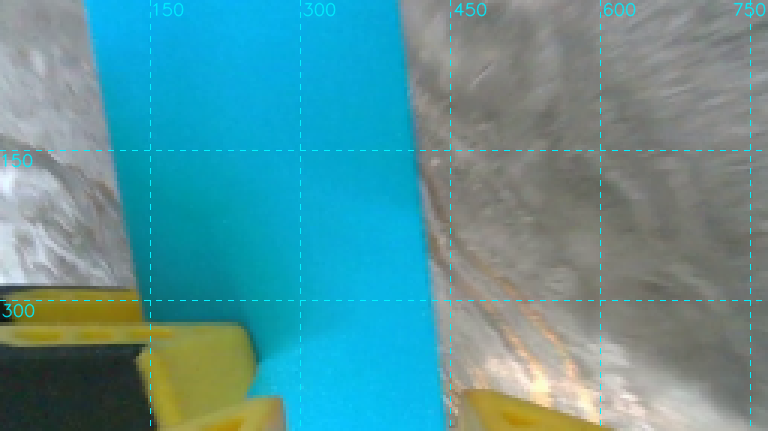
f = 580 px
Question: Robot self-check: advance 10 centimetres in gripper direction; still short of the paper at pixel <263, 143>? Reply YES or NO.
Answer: NO

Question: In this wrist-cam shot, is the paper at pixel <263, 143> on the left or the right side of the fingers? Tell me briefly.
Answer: The answer is left.

